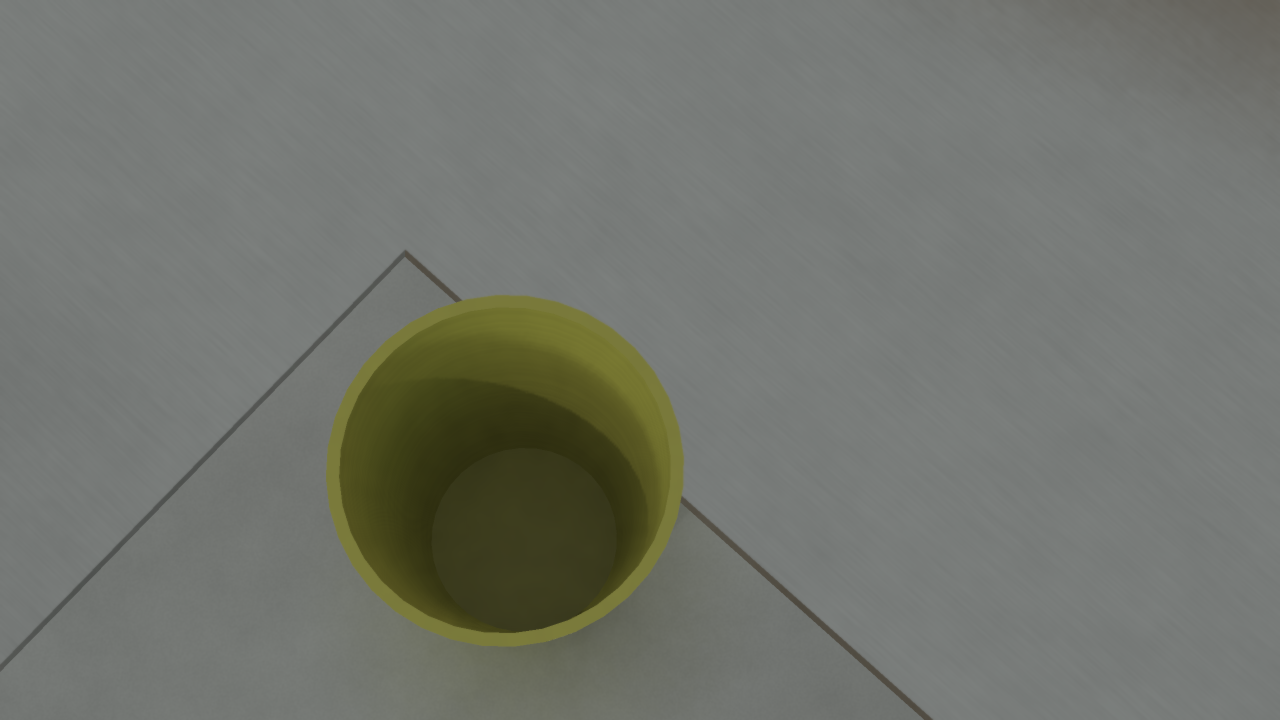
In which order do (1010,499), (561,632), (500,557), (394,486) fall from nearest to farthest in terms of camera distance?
(561,632), (394,486), (500,557), (1010,499)

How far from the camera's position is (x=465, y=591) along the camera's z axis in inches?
22.58

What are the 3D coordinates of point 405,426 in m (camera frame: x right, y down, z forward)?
(-0.058, 0.016, 0.521)

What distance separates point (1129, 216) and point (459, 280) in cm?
48.2

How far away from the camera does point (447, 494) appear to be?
580 millimetres

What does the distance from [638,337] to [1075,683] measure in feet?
1.258

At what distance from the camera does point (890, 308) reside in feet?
4.907

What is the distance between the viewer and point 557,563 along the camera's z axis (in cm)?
57.6

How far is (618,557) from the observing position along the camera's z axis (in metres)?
0.564

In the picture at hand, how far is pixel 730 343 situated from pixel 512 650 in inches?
36.38

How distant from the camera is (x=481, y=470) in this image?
58.2cm

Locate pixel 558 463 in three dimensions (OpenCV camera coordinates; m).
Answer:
(-0.023, 0.029, 0.582)

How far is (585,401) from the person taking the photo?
0.531 meters

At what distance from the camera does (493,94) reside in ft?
5.022

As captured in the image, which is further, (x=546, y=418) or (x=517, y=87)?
(x=517, y=87)

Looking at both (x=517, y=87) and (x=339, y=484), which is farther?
(x=517, y=87)

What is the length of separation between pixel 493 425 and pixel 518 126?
0.983 metres
